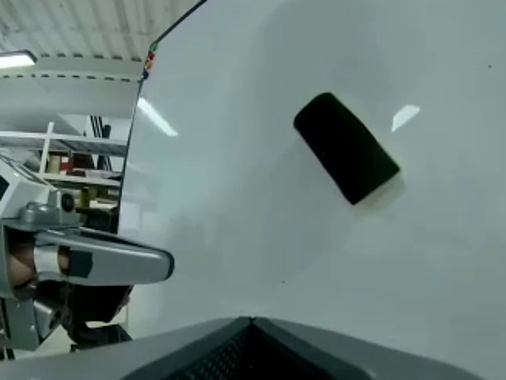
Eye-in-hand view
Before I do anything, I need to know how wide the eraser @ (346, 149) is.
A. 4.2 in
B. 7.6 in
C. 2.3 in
C.
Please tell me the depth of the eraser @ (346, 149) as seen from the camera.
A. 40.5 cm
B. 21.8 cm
B.
